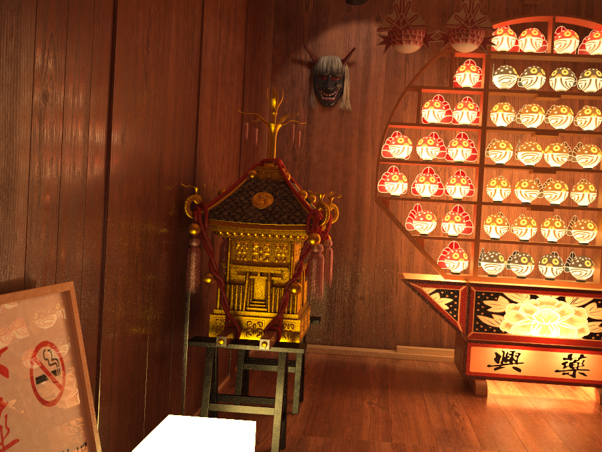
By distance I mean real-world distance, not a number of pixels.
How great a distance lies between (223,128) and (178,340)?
109 centimetres

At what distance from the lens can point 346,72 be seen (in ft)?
13.2

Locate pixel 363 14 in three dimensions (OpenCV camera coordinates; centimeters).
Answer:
(43, -147, 402)

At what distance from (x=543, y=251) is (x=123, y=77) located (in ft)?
10.2

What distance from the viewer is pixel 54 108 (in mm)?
1441

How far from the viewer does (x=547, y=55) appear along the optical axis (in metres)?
3.28

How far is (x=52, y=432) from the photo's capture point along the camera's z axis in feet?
4.27

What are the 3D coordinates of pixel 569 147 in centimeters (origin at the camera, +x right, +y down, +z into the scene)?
(159, -46, 334)

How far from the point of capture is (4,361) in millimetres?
1202

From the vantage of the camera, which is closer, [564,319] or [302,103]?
[564,319]

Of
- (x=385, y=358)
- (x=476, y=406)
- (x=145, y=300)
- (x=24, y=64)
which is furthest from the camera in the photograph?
(x=385, y=358)

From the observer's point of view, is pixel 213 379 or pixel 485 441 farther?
pixel 485 441

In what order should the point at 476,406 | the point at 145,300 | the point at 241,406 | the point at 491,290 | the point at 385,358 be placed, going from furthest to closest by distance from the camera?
the point at 385,358 → the point at 491,290 → the point at 476,406 → the point at 241,406 → the point at 145,300

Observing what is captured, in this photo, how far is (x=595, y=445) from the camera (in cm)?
254

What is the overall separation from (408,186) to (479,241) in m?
0.81

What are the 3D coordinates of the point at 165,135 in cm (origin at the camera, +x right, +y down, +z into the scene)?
(-49, -33, 217)

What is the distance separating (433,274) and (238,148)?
1.43 m

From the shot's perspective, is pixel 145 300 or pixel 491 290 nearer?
pixel 145 300

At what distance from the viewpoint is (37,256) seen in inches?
55.5

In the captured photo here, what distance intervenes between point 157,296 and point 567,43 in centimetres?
266

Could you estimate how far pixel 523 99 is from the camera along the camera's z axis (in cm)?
389

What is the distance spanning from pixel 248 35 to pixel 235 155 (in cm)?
71

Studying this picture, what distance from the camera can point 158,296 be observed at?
2.20 m
